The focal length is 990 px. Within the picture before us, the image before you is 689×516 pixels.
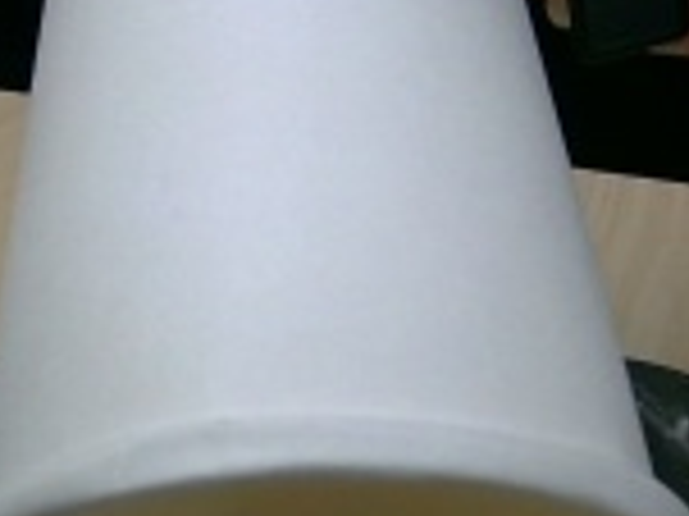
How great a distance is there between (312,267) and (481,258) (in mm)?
12

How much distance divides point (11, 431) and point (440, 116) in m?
0.038

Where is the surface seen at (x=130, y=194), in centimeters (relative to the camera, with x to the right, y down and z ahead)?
(-1.5, -0.4, 7.0)

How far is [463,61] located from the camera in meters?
0.079

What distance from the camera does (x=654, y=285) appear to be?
0.314 m

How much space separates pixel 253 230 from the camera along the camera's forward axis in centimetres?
6.5

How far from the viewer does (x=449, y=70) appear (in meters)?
0.078

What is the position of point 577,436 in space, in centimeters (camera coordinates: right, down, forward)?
(1.5, 1.2, 6.5)

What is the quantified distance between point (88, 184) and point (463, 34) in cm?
3.2

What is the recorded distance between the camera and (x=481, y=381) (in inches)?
2.47

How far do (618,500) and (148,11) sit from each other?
0.050 meters

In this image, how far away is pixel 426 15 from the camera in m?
0.080

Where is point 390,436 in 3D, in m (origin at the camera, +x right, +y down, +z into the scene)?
(0.002, 0.010, 0.057)

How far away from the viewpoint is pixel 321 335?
0.200 feet

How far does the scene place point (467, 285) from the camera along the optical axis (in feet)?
0.219

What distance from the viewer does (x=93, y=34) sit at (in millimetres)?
81

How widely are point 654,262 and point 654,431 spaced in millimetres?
254

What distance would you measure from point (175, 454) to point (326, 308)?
0.013m
